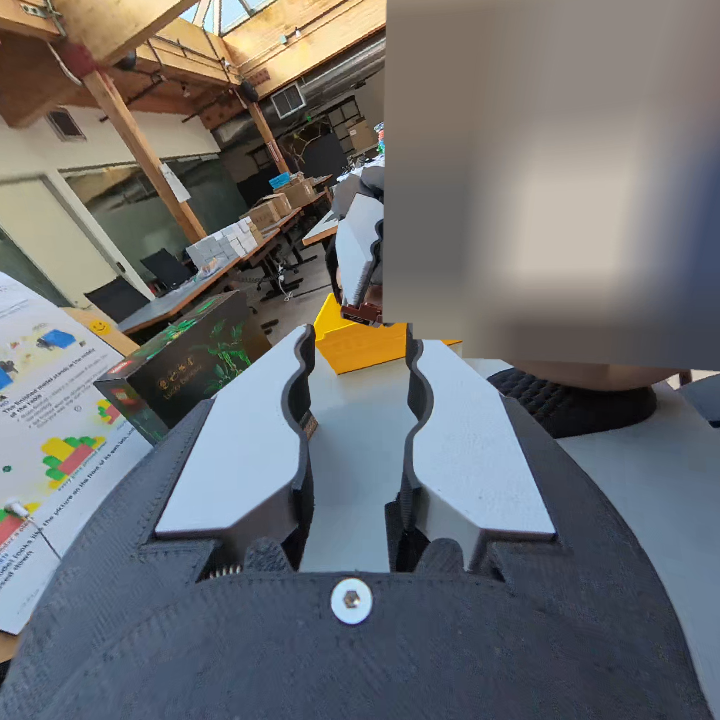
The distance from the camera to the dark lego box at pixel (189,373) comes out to 15.7 inches.
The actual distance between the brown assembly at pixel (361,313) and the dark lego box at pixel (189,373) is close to 12.1 inches.
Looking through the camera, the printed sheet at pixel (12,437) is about 14.0 inches away.
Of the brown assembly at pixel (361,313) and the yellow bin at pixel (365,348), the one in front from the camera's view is the brown assembly.
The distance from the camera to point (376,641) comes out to 1.8 inches.
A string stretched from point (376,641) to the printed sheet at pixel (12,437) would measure 18.5 inches.
